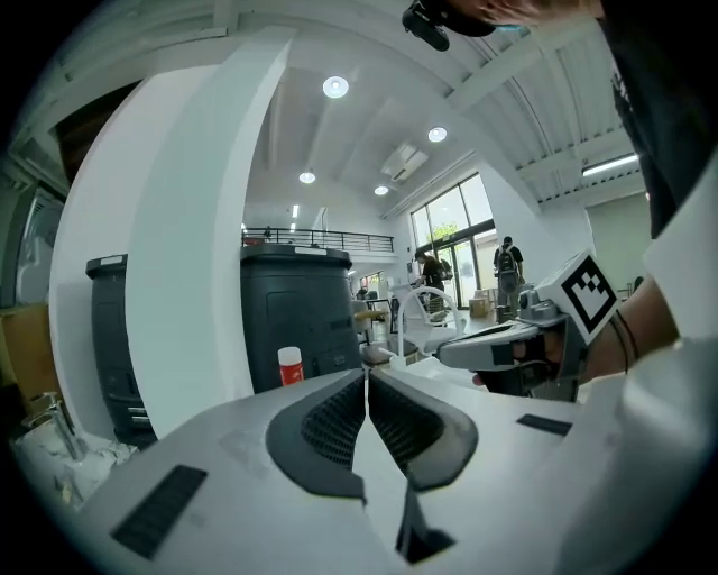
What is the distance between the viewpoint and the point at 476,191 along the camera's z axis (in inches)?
170.28

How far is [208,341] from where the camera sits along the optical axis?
23.3cm

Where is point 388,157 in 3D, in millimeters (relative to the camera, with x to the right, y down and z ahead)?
(871, -4238, 4719)

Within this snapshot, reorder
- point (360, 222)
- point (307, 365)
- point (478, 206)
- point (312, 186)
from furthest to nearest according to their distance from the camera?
point (360, 222) > point (312, 186) > point (478, 206) > point (307, 365)

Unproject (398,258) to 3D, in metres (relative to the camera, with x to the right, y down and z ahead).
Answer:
(1.590, -1.227, 7.167)

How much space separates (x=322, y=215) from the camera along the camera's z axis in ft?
19.812

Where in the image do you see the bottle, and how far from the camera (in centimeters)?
(290, 367), 38.9 centimeters

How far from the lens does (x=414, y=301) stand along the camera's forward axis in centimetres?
122.7

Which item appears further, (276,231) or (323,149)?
(276,231)

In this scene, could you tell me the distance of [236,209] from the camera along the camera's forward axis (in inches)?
15.10

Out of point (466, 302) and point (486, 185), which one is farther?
point (466, 302)

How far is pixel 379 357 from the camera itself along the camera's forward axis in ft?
3.417

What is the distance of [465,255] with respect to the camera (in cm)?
503.5

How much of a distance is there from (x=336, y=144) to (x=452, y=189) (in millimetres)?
4100

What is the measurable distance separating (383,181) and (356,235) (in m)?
2.360

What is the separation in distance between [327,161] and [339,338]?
19.010 ft

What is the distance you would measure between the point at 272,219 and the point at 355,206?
10.719 ft

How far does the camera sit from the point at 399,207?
645.2 centimetres
